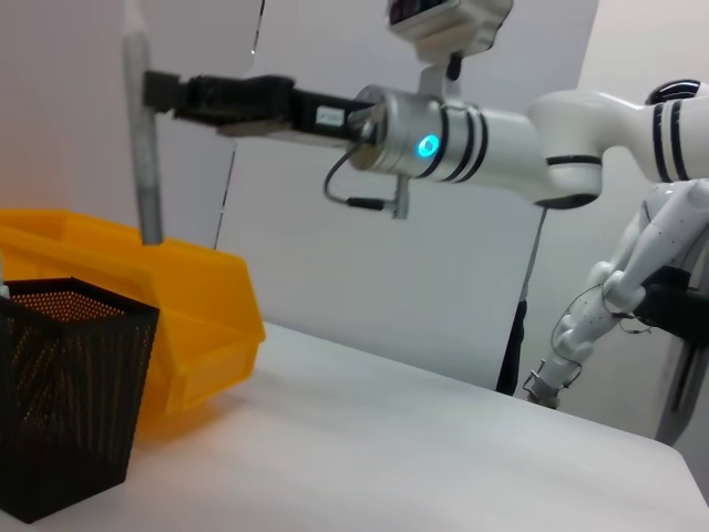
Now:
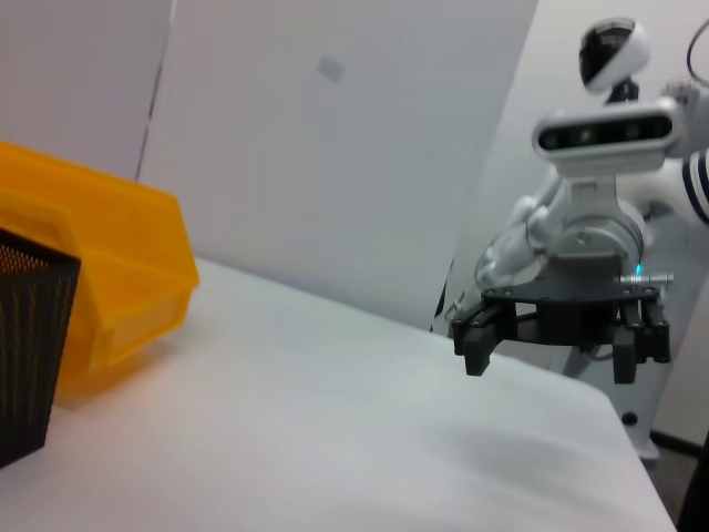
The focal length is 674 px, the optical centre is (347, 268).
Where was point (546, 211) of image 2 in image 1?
[623, 273]
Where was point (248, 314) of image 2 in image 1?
[315, 372]
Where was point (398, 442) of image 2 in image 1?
[458, 490]
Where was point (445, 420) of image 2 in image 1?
[509, 472]
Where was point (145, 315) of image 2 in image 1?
[216, 365]
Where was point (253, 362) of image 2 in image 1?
[318, 415]
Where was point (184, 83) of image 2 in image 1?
[256, 163]
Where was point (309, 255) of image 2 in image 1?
[374, 317]
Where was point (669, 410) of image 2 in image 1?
out of view
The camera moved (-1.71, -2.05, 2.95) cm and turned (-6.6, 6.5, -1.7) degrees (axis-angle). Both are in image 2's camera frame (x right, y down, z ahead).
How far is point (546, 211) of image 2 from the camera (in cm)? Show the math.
Match in image 1: (623, 273)
Lens distortion: small
Corrected for the turn = (623, 273) rotated by (6.6, -6.5, 1.7) degrees = (539, 203)
Shift in y = 203 − 211 = -8 px, too small to triangulate
Estimated depth ≈ 182.4 cm
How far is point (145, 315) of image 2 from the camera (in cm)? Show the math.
Match in image 1: (216, 365)
Lens distortion: small
Corrected for the turn = (216, 365) rotated by (6.6, -6.5, 1.7) degrees = (134, 283)
Shift in y = 283 − 315 = -32 px
Pixels from centre = 283 − 268 = 15 px
Depth = (focal length × move down − pixels from centre × move ahead) ÷ shift = (674 × (-2.05) − 15 × 2.95) ÷ (-32) = (-1381.7 − 44.25) ÷ (-32) = -1425.95 ÷ (-32) = 44.6 cm
